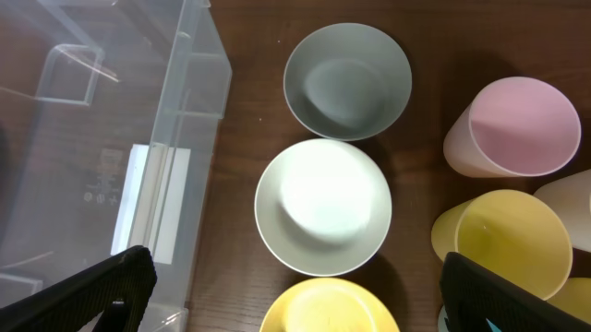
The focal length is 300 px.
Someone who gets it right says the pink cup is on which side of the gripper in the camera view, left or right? right
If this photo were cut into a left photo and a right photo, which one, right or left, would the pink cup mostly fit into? right
